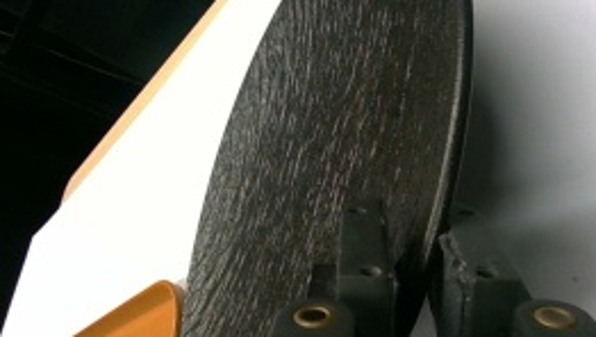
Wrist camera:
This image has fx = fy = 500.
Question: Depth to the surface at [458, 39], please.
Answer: About 0.095 meters

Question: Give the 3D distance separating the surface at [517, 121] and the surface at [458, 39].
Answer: About 0.061 meters

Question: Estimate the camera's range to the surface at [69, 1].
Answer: About 1.392 meters

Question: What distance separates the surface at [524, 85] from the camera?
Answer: About 0.147 meters

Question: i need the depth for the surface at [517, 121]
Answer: About 0.144 meters

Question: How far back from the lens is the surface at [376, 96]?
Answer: About 0.133 meters

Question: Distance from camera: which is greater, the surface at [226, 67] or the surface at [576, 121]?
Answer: The surface at [226, 67]

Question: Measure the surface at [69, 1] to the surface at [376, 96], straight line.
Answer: About 1.451 meters

